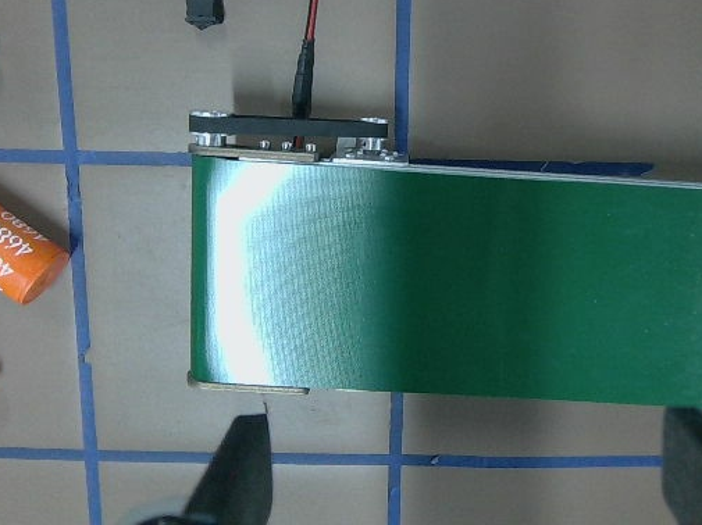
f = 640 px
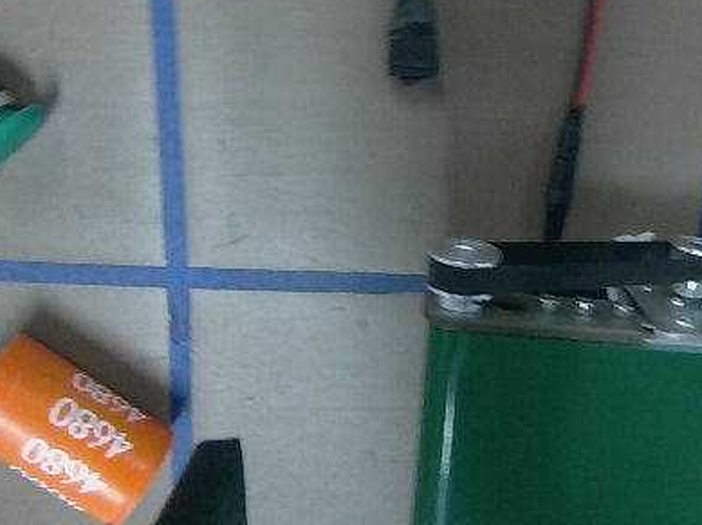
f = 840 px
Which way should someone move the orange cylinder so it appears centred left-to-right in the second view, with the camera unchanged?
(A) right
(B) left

(A) right

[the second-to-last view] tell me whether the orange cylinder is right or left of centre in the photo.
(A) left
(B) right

(A) left

